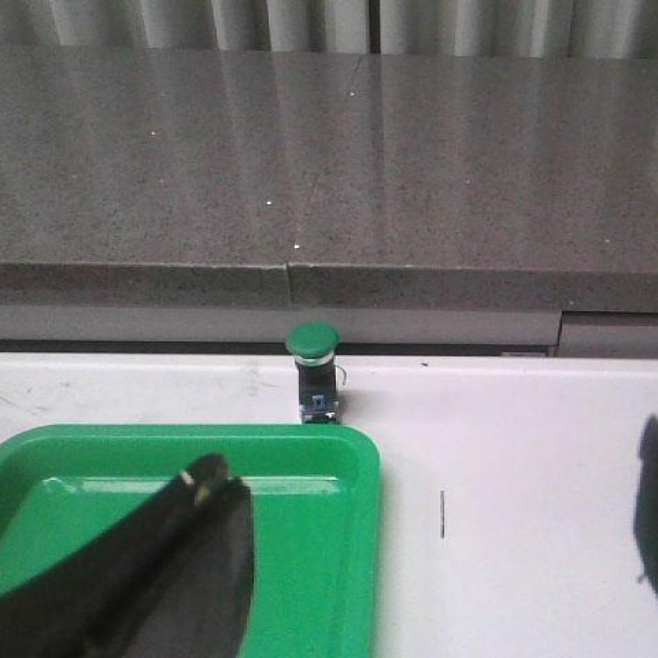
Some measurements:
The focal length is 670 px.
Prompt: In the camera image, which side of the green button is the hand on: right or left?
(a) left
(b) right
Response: b

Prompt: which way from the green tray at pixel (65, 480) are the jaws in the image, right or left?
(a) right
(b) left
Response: a

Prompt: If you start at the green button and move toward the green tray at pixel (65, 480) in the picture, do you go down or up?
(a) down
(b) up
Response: a

